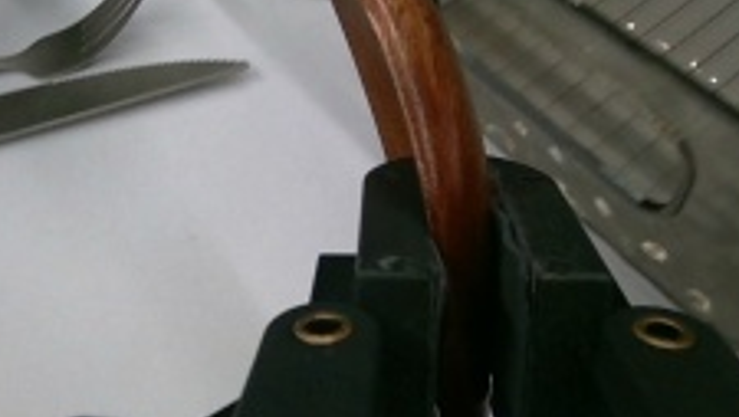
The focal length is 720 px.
Compute the depth of the curved reddish-brown wooden spoon at (408, 77) in camera coordinates. Tell me briefly.
Answer:
Approximately 8.5 cm.
Of point (356, 287) and point (146, 54), which sits deeper in the scene? Answer in a sentence.
Answer:
That's point (146, 54).
Tell me whether point (701, 132) is closer to the camera than point (218, 159). Yes or no?
Answer:
Yes
